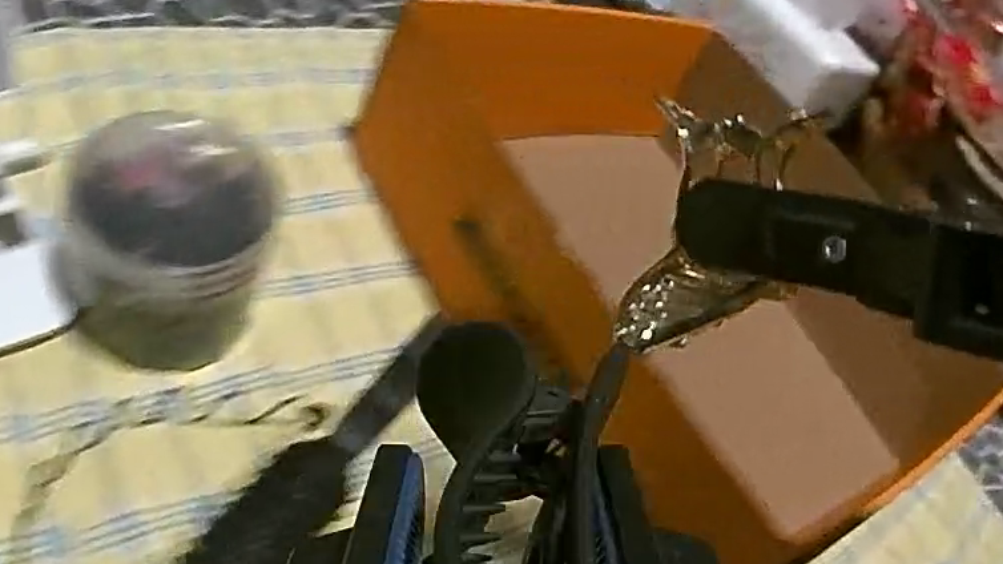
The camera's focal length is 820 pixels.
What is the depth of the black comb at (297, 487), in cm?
29.3
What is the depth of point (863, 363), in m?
0.456
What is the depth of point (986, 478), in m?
0.470
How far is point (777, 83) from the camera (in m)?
0.632
